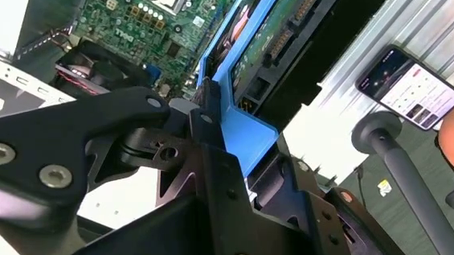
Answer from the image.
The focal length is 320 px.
Query: gripper aperture needed for the phone seen at x=398, y=81, in cm? Just the number.
Result: 8.0
Query: Depth reading at the motherboard seen at x=159, y=0, in cm? Just the number.
Result: 41.4
Query: Let me check the distance from the motherboard seen at x=159, y=0 to the phone seen at x=398, y=81. Use cm. Just the number.
Result: 36.7
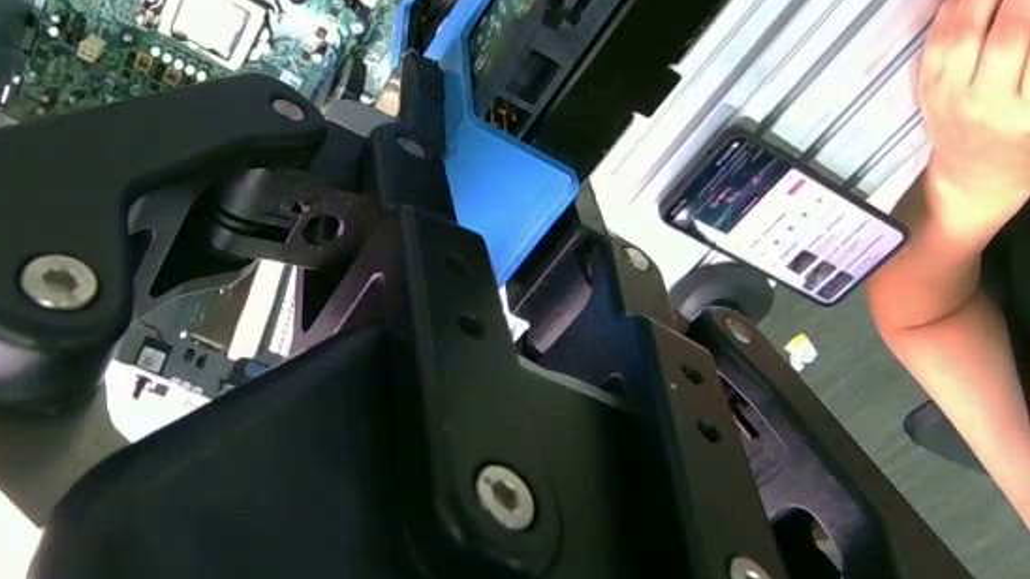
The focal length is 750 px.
Query: Depth reading at the phone seen at x=758, y=207, in cm? Just the number.
Result: 49.0
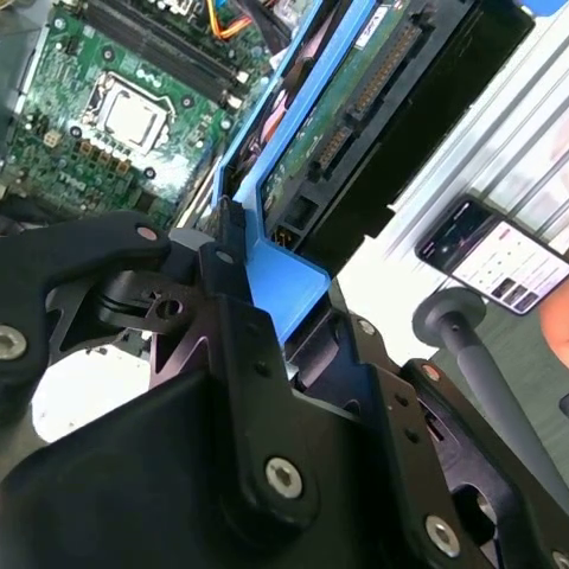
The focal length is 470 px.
Query: Depth reading at the phone seen at x=472, y=245, in cm? Just the number.
Result: 47.6
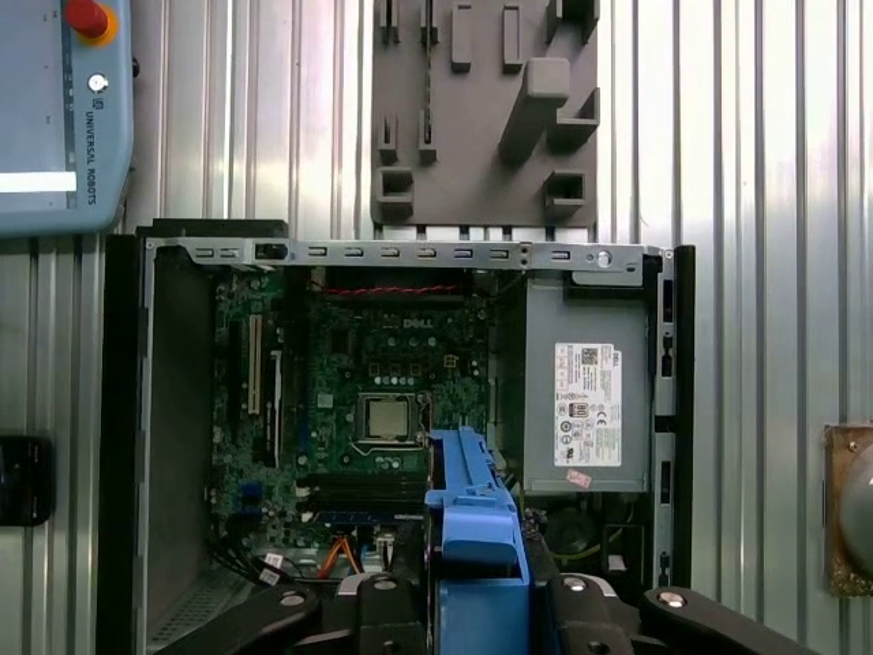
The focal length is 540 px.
Query: Depth reading at the phone seen at x=25, y=456, in cm? Just the number.
Result: 47.6
